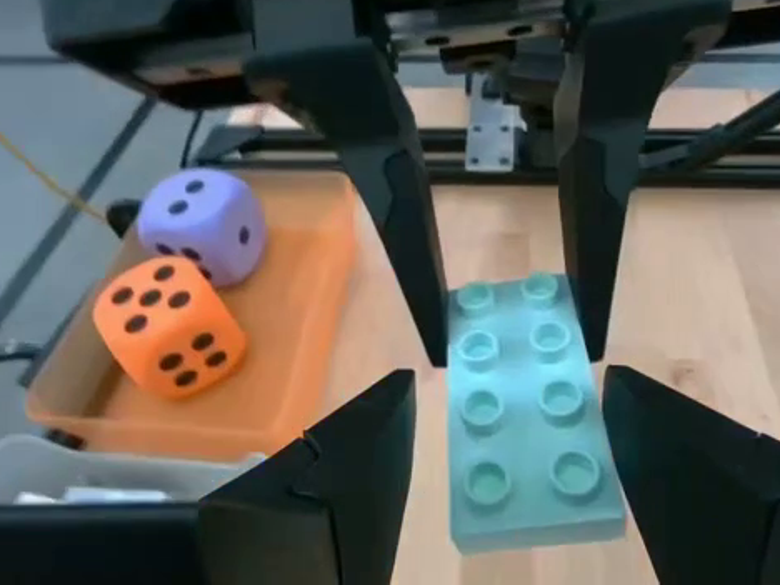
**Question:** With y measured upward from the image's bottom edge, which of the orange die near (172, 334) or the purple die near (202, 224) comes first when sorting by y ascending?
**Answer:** The orange die

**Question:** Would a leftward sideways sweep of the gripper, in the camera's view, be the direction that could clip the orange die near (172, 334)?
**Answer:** Yes

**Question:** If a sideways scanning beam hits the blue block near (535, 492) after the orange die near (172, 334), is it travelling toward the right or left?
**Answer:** Right

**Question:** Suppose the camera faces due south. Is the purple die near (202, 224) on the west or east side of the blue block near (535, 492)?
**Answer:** East

